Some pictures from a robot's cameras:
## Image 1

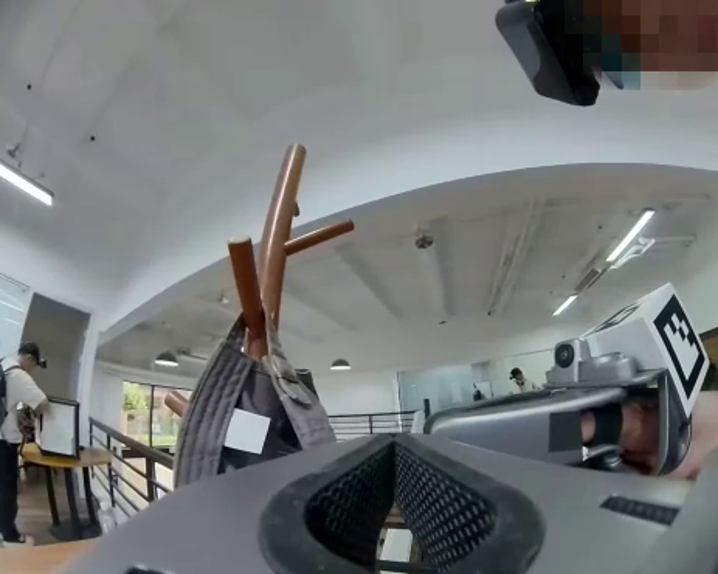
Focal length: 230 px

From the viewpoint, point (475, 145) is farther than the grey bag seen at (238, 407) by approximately 75.4 cm.
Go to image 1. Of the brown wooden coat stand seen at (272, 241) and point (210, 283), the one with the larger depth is point (210, 283).
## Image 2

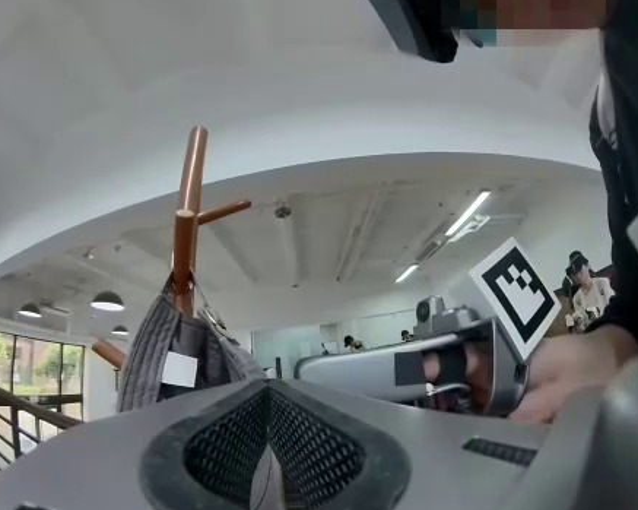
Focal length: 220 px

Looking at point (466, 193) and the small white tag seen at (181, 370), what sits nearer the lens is the small white tag seen at (181, 370).
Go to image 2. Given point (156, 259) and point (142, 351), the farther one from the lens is point (156, 259).
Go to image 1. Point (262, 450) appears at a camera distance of 14.3 cm.
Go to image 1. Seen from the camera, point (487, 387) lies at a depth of 601.7 cm.
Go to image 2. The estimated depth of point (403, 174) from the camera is 119.3 cm.
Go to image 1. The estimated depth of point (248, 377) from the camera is 17.2 cm.
